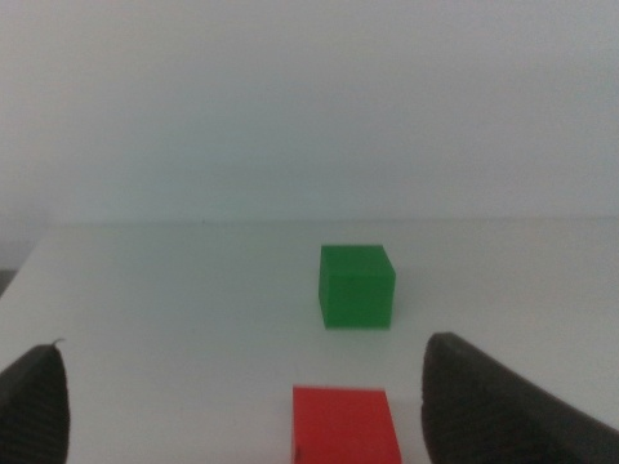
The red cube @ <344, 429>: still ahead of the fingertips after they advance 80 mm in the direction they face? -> Yes.
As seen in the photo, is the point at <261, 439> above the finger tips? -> No.
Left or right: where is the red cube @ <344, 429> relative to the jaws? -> Right.
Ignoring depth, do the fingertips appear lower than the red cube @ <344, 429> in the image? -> No.
